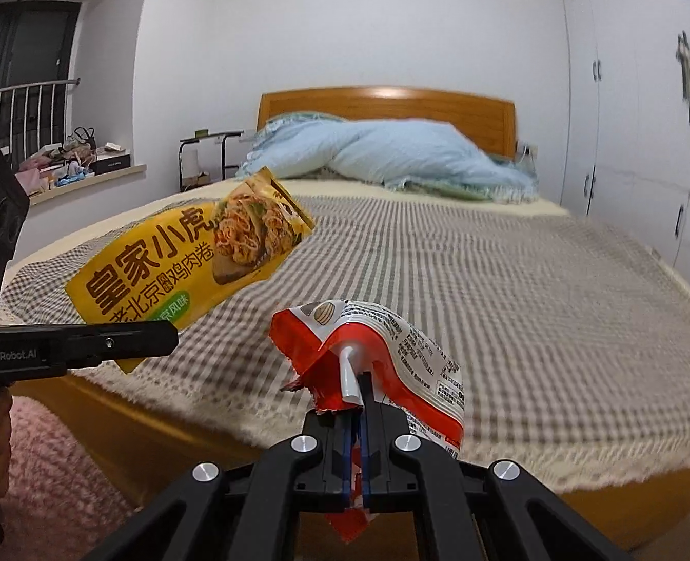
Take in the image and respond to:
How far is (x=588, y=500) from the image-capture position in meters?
0.119

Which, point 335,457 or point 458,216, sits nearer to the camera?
point 335,457

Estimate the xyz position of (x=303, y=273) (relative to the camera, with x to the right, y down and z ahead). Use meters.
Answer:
(-0.053, -0.009, 0.408)

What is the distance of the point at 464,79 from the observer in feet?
5.546

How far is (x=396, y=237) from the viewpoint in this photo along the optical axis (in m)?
0.566

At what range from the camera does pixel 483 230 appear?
66.1 centimetres

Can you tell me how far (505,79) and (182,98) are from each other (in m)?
2.302

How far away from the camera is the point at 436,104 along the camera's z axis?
5.759ft

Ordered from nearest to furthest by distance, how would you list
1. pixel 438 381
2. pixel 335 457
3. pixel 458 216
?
pixel 335 457
pixel 438 381
pixel 458 216

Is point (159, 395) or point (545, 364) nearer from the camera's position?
point (159, 395)

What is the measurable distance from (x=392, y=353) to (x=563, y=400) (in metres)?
0.181

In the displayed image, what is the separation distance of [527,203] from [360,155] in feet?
2.419

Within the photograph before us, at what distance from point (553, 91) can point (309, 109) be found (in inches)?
67.81

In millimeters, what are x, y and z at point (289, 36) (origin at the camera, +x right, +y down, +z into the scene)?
(-428, -1835, 1816)

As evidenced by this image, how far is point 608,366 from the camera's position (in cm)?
22.0

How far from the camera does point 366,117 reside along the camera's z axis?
1.879 m

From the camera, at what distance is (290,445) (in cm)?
7.4

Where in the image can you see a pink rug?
[65,452]
